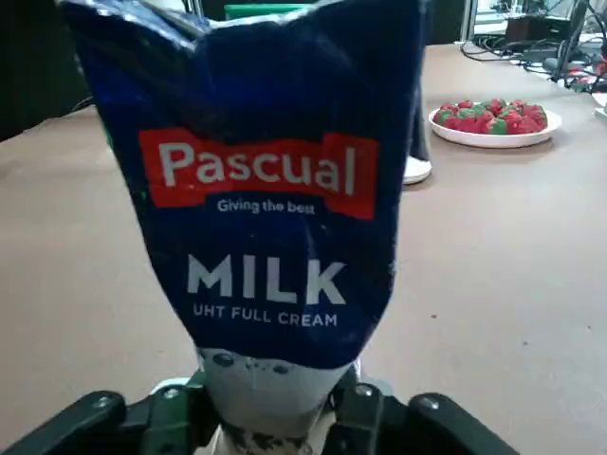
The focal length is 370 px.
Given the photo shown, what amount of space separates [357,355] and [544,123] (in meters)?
0.570

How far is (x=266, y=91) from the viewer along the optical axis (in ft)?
0.235

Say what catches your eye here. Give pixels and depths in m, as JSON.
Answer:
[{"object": "milk", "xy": [271, 190], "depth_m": 0.081}]

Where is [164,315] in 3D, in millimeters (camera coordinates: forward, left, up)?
(278, 107, -66)

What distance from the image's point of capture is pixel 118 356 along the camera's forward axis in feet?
0.811

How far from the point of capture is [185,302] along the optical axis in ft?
0.305

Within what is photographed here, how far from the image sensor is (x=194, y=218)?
3.34 inches

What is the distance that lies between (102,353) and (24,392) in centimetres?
4.6

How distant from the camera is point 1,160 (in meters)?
0.642

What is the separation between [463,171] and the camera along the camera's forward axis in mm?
454

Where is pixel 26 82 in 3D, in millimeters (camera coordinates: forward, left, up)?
(826, 631, 331)

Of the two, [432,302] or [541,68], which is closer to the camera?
[432,302]

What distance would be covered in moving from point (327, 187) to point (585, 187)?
43.6 centimetres

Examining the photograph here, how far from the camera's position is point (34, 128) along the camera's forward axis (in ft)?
2.735

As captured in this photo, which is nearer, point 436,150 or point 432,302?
point 432,302

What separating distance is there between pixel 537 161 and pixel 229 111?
50.0 centimetres

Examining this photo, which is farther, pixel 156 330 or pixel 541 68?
pixel 541 68

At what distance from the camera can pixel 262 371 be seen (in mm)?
98
